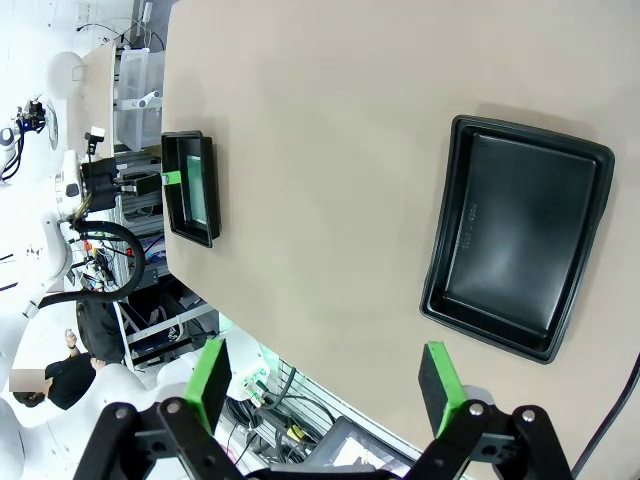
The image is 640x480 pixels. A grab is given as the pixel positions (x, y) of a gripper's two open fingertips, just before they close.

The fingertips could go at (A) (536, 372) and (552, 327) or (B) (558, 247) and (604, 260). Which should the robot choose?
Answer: B

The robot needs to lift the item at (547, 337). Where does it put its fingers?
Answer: [[562, 253], [596, 265]]

